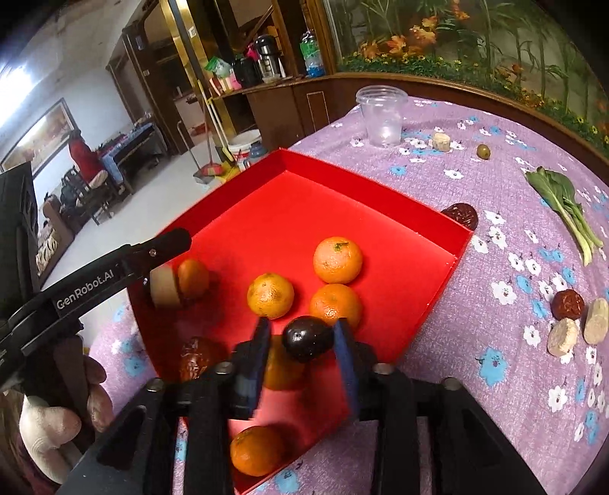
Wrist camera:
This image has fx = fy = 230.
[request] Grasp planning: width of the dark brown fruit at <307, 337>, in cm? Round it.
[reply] I'd estimate 2 cm.
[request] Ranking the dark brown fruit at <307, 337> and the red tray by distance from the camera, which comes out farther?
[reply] That's the red tray.
